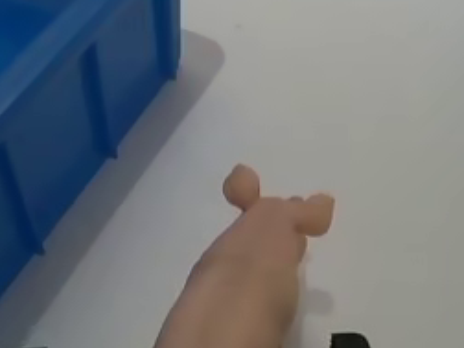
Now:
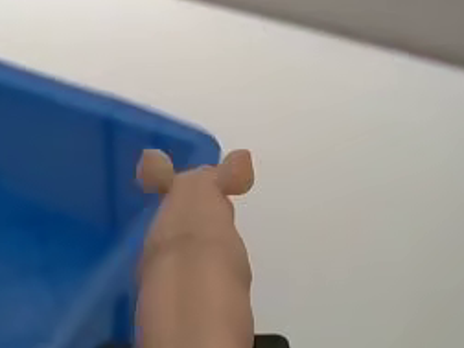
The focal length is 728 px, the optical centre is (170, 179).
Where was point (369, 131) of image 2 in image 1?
out of view
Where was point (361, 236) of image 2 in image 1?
[378, 21]
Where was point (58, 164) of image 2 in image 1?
out of view
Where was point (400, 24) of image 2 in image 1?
out of view
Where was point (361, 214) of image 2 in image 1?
out of view
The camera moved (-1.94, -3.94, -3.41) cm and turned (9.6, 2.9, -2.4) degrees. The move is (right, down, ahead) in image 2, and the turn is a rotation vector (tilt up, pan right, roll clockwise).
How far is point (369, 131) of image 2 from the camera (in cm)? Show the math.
Match in image 1: out of view, so can't triangulate
Depth by eye ≈ 42.4 cm
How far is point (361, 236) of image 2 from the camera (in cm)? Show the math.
Match in image 1: (378, 21)
Lens distortion: small
Without the rotation = (378, 21) rotated by (-9.6, -2.9, 2.4) degrees = (338, 154)
Disparity in y = 154 − 236 = -82 px
Pixels from centre = 154 − 179 = -25 px
Depth = (focal length × move down − pixels from centre × move ahead) / disparity = (728 × (-3.94) − (-25) × (-3.41)) / (-82) = (-2868.32 − 85.25) / (-82) = -2953.57 / (-82) = 36.0 cm
